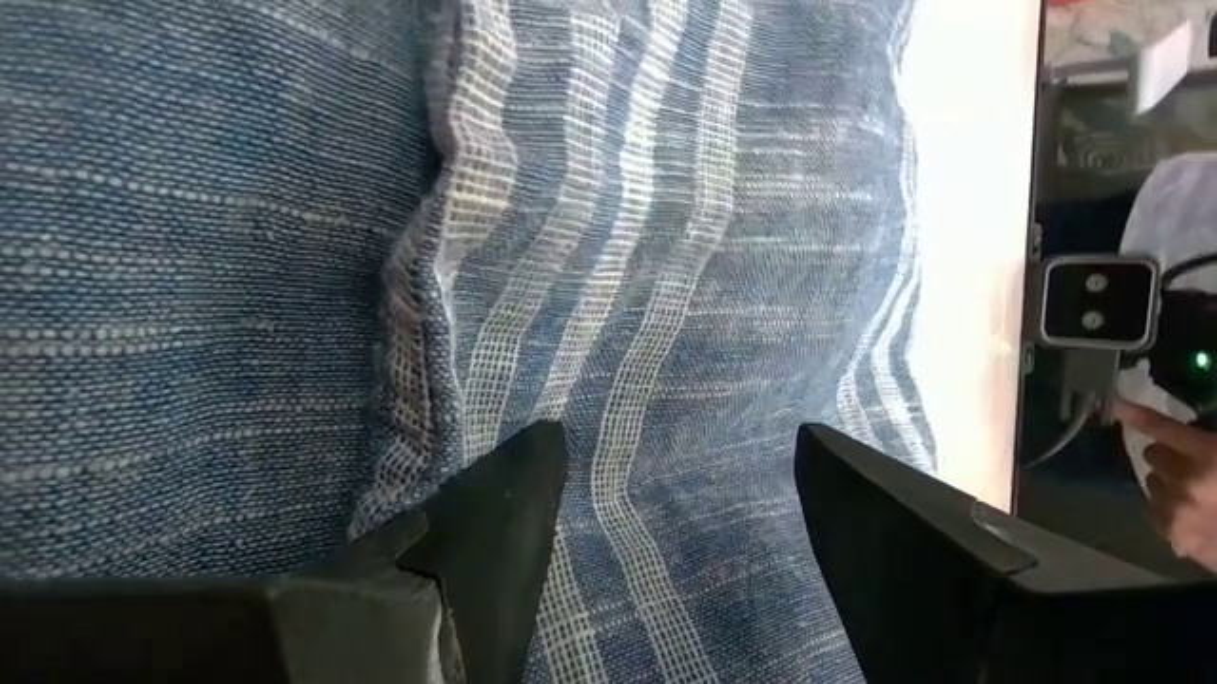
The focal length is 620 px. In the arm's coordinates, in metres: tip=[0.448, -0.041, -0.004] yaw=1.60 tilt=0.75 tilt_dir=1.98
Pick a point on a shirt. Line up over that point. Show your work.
Shirt: at (664, 380)
Spot straight below the gripper: (615, 440)
Error right in the image: about 0.013 m
Error up in the image: about 0.011 m
Image right, in the arm's axes = (cos(yaw), sin(yaw)) = (cos(1.60), sin(1.60)) = (-0.029, 1.000)
Image up, in the arm's axes = (-sin(yaw), cos(yaw)) = (-1.000, -0.029)
Move = error right * image right + error up * image up = 0.013 * (-0.029, 1.000) + 0.011 * (-1.000, -0.029) = (-0.011, 0.013) m
New position = tip + move = (0.448, -0.041) + (-0.011, 0.013) = (0.437, -0.028) m
Length of the move = sqrt((-0.011)^2 + 0.013^2) = 0.017 m
Lined up before moving (within 0.02 m)? 0.017 < 0.02, so yes
